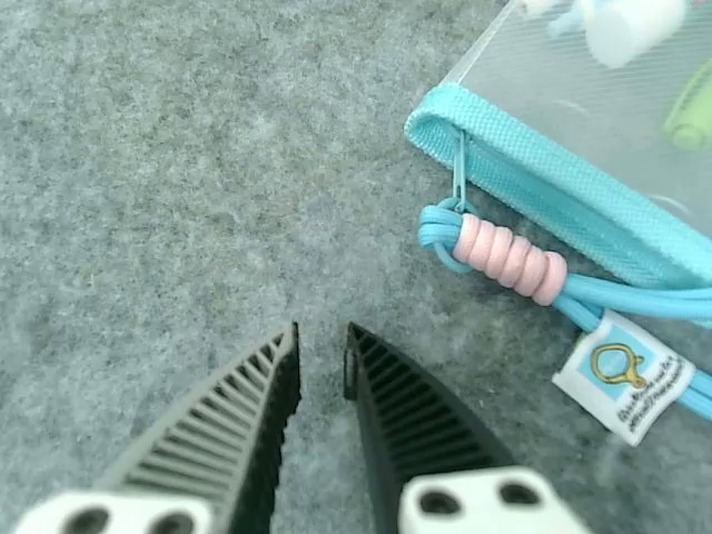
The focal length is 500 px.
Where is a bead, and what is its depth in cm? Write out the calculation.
Position in the image: (506, 255)
Opposite edges: (459, 234), (562, 285)
Size in pixels = sqrt((562 - 459)^2 + (285 - 234)^2) = 115 px
True size: about 3.2 cm
Depth = focal length * true size / size in pixels = 500 * 3.2 / 115 = 13.9 cm
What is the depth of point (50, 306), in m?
0.157
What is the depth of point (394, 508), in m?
0.082
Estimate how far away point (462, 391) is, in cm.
14.6
